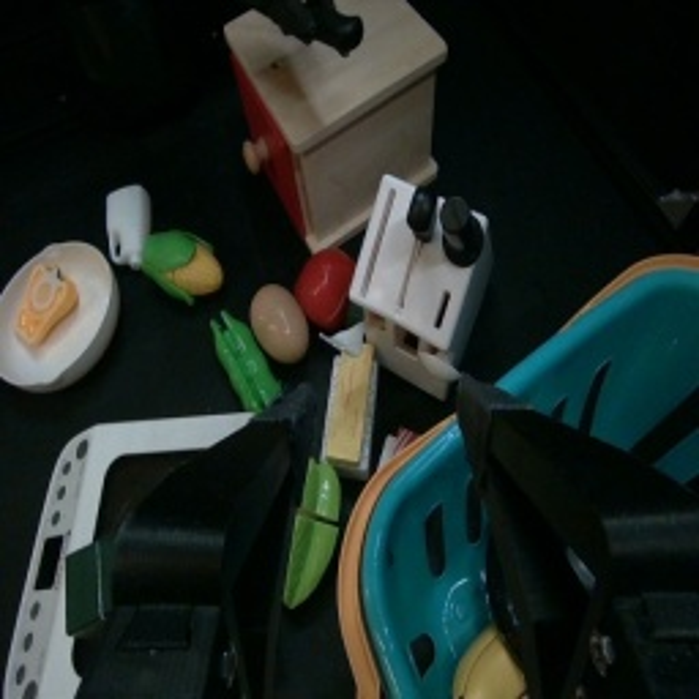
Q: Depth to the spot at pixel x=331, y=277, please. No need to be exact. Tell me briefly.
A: Somewhere near 382 millimeters.
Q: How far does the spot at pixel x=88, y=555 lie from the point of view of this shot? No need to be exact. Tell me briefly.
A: Looks like 279 millimeters.
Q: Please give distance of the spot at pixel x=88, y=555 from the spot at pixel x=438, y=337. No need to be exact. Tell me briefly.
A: Around 254 millimeters.
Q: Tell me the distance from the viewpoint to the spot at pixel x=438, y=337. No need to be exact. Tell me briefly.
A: 282 millimeters, roughly.
